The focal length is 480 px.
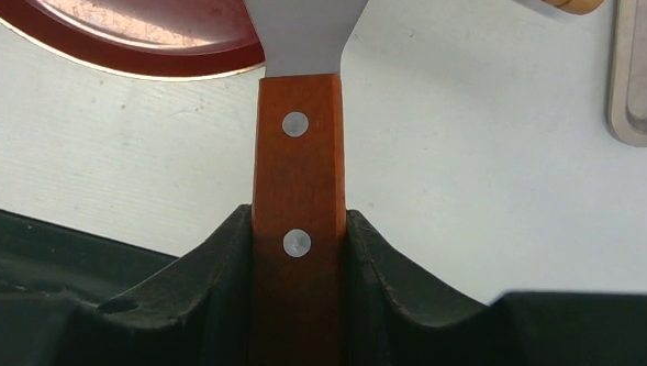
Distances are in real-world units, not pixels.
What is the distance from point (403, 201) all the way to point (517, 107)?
0.359 feet

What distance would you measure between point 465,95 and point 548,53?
6.4 cm

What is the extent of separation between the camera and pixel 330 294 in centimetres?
11.3

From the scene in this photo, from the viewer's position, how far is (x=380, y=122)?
0.34m

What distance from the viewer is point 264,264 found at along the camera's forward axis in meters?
0.12

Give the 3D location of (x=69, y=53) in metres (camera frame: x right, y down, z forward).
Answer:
(-0.156, -0.080, 0.283)

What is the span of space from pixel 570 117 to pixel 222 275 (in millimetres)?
346

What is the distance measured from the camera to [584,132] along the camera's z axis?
367 millimetres

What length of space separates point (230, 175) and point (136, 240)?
0.300 feet

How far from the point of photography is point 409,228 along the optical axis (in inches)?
15.34

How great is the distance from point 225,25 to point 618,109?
28.7cm

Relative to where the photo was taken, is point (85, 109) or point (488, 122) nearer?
point (85, 109)

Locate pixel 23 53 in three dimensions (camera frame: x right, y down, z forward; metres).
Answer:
(-0.192, -0.083, 0.291)

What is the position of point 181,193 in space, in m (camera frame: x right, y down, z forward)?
(-0.105, 0.008, 0.351)

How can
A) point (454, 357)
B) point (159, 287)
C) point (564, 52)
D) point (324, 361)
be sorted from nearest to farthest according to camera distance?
point (454, 357) < point (159, 287) < point (324, 361) < point (564, 52)

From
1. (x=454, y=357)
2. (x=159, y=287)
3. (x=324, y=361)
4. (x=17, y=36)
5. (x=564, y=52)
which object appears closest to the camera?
(x=454, y=357)

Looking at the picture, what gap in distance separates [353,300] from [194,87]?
25.4 cm

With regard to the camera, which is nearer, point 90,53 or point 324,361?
point 324,361

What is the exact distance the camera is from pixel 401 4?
0.31 m

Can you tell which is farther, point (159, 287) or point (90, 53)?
point (90, 53)

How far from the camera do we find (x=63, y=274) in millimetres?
369

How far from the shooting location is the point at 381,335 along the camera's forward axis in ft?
0.22

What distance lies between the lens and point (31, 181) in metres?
0.33
